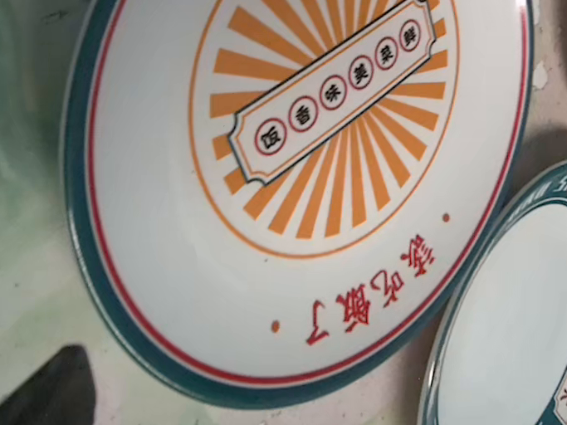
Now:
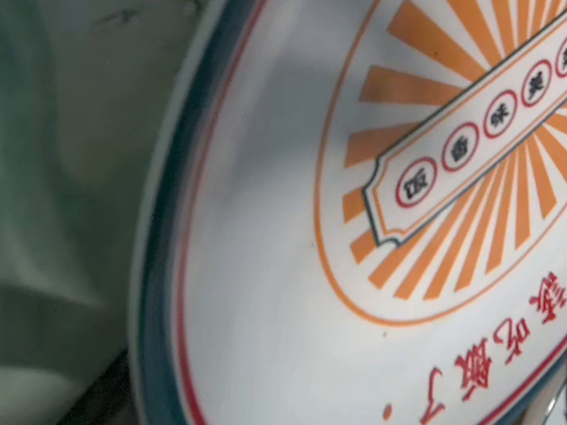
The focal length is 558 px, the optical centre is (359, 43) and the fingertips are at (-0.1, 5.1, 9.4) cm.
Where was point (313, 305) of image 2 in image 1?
[201, 221]
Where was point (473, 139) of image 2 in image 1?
[313, 109]
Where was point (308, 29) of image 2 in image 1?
[164, 23]
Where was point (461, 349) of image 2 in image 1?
[341, 290]
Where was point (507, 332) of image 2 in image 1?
[383, 281]
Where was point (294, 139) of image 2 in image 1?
[165, 93]
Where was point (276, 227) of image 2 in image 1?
[161, 151]
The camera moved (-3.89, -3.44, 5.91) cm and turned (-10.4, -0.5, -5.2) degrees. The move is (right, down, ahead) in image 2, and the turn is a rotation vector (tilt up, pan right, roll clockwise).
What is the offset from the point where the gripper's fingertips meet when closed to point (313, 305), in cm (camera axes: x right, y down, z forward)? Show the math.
In image 1: (201, 221)
Lens distortion: small
Without the rotation = (201, 221) rotated by (10.4, 0.5, 5.2) degrees = (202, 100)
Parallax in y = 100 − 305 = -205 px
Pixels from centre = 100 − 43 = 57 px
Depth = (focal length × move down − pixels from centre × move ahead) ÷ parallax = (558 × (-3.44) − 57 × 5.91) ÷ (-205) = (-1919.52 − 336.87) ÷ (-205) = -2256.39 ÷ (-205) = 11.0 cm
Right of the camera ≈ -0.9 cm
Down from the camera ≈ 4.8 cm
From the fingertips = (right, down, depth) − fingertips = (-0.9, 4.8, 11.0) − (-0.1, 5.1, 9.4) = (-0.8, -0.3, 1.6) cm
Between the fingers? no
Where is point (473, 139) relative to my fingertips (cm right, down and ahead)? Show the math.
In image 1: (313, 109)
Lens distortion: small
Without the rotation = (313, 109) rotated by (10.4, 0.5, 5.2) degrees = (317, 3)
Parallax in x = 317 − 473 = -156 px
Pixels from centre = 317 − 359 = -42 px
Depth = (focal length × move right − pixels from centre × move ahead) ÷ parallax = (558 × (-3.89) − (-42) × 5.91) ÷ (-156) = (-2170.62 − (-248.22)) ÷ (-156) = -1922.4 ÷ (-156) = 12.3 cm
Right of the camera = (x − centre x) × depth ÷ focal length = (473 − 359) × 12.3 ÷ 558 = 2.5 cm
Down from the camera = (y − centre y) × depth ÷ focal length = (139 − 43) × 12.3 ÷ 558 = 2.1 cm
From the fingertips = (right, down, depth) − fingertips = (2.5, 2.1, 12.3) − (-0.1, 5.1, 9.4) = (2.6, -3.0, 2.9) cm
Between the fingers? no
